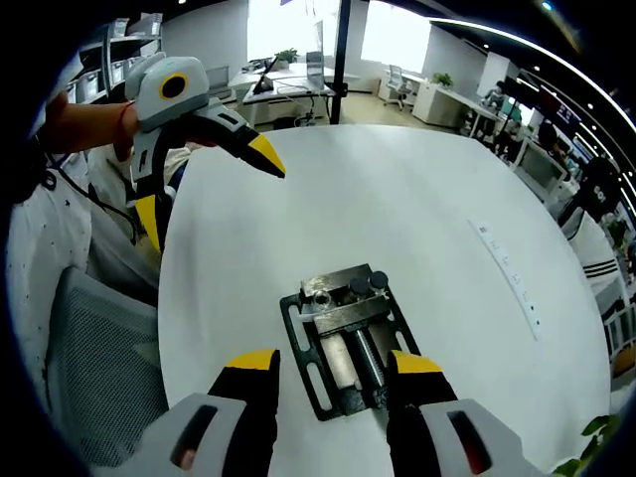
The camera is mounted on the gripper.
> So which is further, the point at [170, 150] or the point at [235, 338]?
point at [170, 150]
> Quick one: depth of the vise at pixel [344, 333], in cm? Digits only.
20.0
> The point at [495, 201] is how far from the camera, in cm? Digits only.
41.4
> Give the depth of the point at [453, 109] relative to the camera. Measure in cm. Digits only.
230.6
> What's the distance between the point at [453, 109] and the vise at pixel [344, 333], in cm? Digits only.
368.6
> The point at [437, 105] and the point at [269, 264]: which is further from the camera?
point at [437, 105]
> Measure the point at [170, 150] to the point at [269, 264], straight line. Measure in cm. Digits only.
93.4
